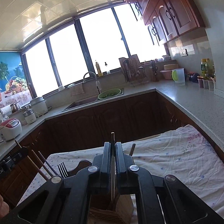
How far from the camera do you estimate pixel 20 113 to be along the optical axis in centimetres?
147.4

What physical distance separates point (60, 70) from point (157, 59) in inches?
64.57

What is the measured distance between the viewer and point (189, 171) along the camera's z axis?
273 millimetres

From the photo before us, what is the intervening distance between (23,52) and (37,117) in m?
1.541

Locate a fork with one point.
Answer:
(63, 170)

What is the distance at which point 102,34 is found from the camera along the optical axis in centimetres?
165.8

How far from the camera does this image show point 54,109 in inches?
68.94

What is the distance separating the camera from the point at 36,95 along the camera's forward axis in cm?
207.8

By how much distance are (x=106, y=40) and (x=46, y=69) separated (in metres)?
1.237

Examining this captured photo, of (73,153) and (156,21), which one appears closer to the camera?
(73,153)

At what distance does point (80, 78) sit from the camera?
1.939 metres

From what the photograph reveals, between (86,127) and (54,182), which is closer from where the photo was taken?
(54,182)

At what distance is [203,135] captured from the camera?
0.383 metres

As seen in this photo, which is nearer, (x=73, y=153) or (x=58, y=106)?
(x=73, y=153)

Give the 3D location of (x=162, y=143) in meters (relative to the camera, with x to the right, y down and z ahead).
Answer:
(0.206, 0.128, 0.439)

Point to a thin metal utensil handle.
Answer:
(113, 167)

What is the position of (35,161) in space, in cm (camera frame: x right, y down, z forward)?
(-86.3, 55.3, 105.2)

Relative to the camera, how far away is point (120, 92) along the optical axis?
139.5cm

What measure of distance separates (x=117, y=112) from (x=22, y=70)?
2119mm

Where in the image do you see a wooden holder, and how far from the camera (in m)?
[114, 214], 0.150 m
